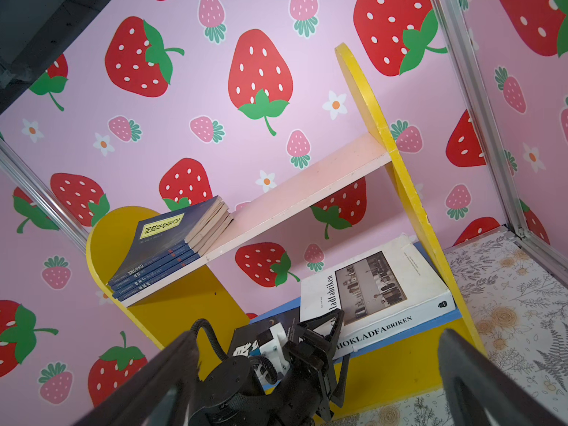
Operator question: is the thick white book at pixel <386, 287> to the gripper's left in this view? (Y/N)
N

Should the jaws be shifted right to match up with the navy book at pixel <174, 269>? (Y/N)
N

Going 6 inches along the direction the fingers point: short of the thick white book at pixel <386, 287> still? (Y/N)
Y

how far do the fingers have to go forward to get to the navy book at pixel <174, 269>
Measure in inches. Tell me briefly.
9.5 inches more.

